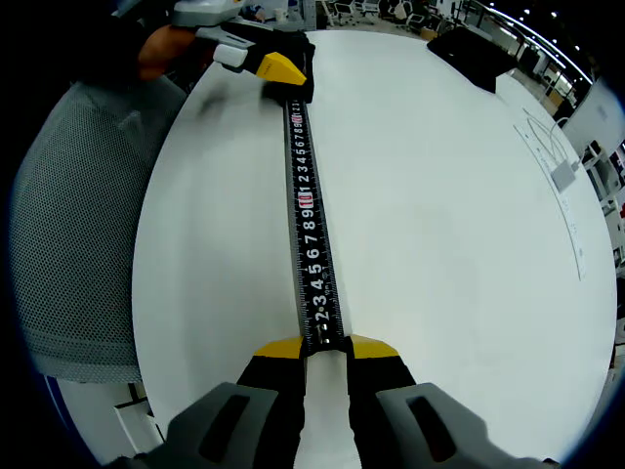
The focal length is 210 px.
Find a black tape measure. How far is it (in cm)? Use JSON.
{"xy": [319, 310], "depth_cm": 12.0}
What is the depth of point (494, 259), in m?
0.135
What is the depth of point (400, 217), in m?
0.150
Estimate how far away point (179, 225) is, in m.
0.157
